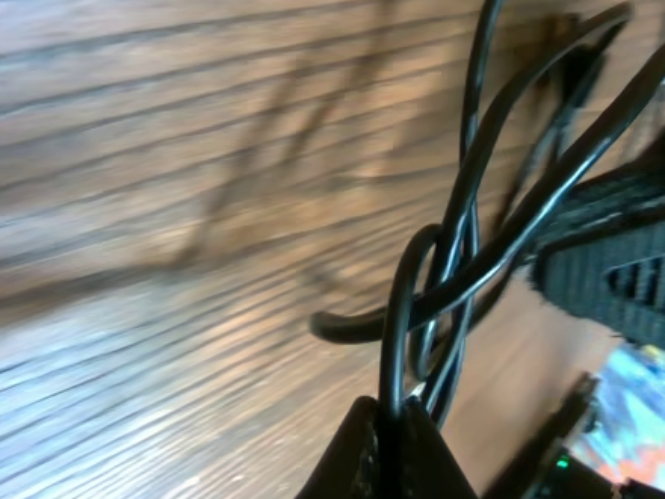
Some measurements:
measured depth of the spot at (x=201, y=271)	4.7 in
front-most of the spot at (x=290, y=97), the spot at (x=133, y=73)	the spot at (x=133, y=73)
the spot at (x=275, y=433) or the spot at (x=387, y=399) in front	the spot at (x=387, y=399)
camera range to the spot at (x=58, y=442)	4.5 in
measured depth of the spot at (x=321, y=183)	5.3 in
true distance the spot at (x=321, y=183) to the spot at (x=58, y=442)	3.3 in
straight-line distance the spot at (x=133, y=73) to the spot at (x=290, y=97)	1.4 in
